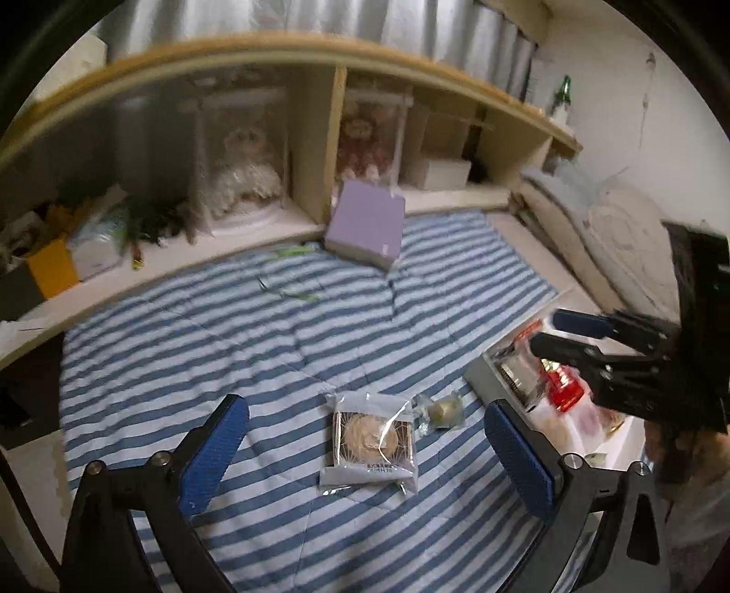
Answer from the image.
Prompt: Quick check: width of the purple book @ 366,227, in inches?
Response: I'd say 4.1 inches.

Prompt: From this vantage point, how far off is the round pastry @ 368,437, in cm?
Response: The depth is 24.0 centimeters.

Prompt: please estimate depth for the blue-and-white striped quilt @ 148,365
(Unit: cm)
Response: Roughly 24.6 centimeters.

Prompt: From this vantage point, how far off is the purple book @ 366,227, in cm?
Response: Depth: 41.6 centimeters.

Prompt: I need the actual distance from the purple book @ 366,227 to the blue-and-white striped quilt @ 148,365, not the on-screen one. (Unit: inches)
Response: ~13.2 inches

